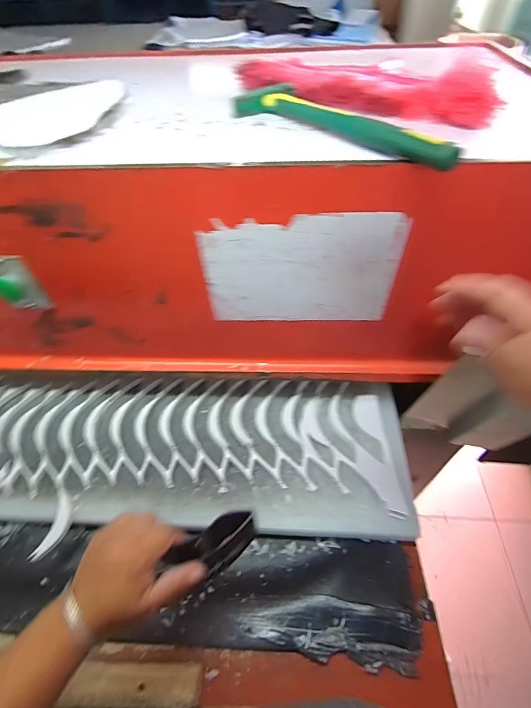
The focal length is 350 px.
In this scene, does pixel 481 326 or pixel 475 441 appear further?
pixel 475 441

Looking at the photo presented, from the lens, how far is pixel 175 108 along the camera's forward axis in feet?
1.644

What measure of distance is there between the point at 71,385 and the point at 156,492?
0.294m

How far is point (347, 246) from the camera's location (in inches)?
17.06

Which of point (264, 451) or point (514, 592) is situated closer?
point (264, 451)

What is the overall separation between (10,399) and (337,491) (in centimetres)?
62.8

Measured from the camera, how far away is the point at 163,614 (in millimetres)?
464

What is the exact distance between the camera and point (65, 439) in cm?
61.5

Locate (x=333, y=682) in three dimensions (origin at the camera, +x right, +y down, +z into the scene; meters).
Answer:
(0.080, 0.390, 0.413)

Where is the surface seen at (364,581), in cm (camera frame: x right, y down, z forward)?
(14.0, 31.9, 48.9)

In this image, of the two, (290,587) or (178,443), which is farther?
(178,443)

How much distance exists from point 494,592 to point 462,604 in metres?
0.139

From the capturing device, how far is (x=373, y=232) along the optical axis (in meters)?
0.413

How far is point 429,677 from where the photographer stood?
1.369 ft

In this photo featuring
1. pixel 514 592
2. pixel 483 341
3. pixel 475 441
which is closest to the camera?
pixel 483 341

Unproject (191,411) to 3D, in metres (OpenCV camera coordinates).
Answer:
(-0.136, 0.106, 0.644)

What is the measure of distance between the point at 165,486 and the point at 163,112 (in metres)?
0.554

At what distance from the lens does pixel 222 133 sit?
444 millimetres

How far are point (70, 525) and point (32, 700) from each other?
28.7 centimetres

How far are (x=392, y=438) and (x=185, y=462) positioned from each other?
13.80 inches

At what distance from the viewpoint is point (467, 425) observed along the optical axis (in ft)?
1.991

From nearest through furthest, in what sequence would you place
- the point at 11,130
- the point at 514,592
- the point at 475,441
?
the point at 11,130 → the point at 475,441 → the point at 514,592

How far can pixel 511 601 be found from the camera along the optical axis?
4.229ft
